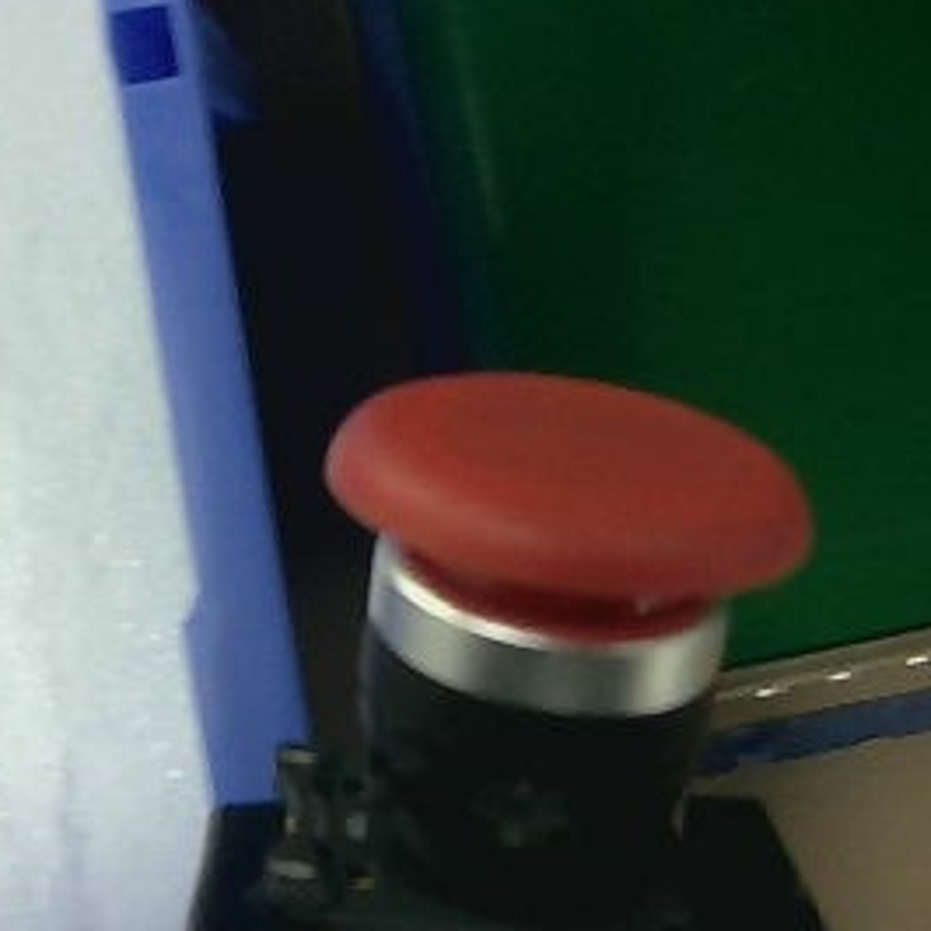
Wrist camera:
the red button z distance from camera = 13.3 cm
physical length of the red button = 4.3 cm
